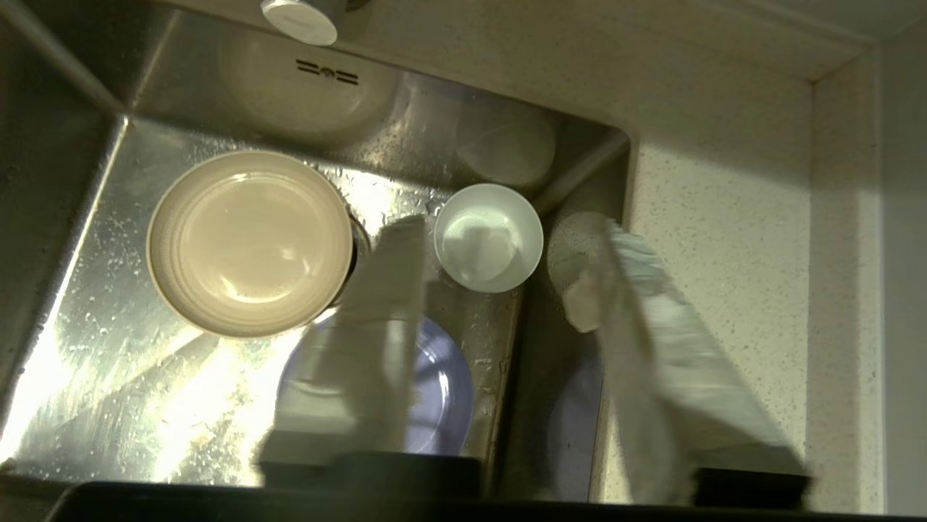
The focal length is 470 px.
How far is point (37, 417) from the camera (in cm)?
45.0
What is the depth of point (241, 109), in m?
0.467
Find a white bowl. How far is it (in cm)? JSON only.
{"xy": [488, 237], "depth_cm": 54.3}
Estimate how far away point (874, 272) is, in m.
0.351
